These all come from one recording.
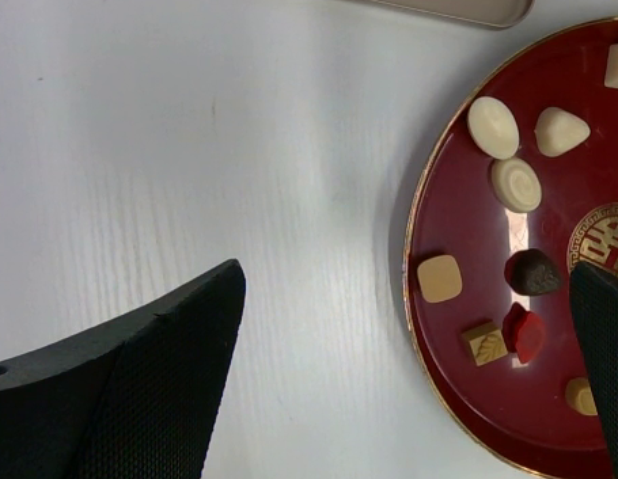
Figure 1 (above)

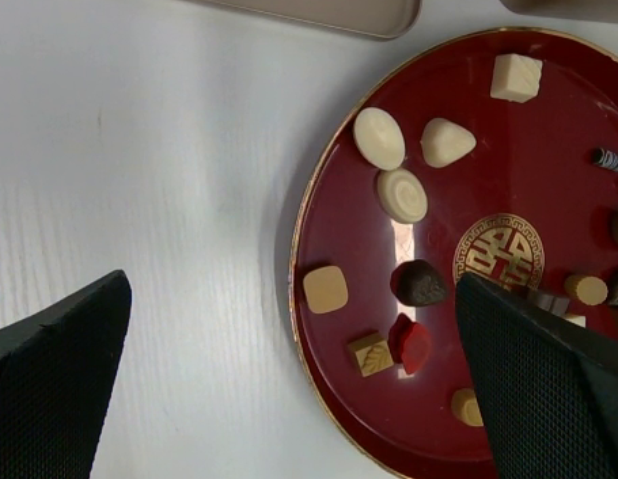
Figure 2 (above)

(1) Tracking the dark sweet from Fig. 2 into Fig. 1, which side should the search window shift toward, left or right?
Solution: right
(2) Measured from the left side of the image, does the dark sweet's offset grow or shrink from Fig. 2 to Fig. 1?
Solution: grow
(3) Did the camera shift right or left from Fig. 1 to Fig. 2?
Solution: right
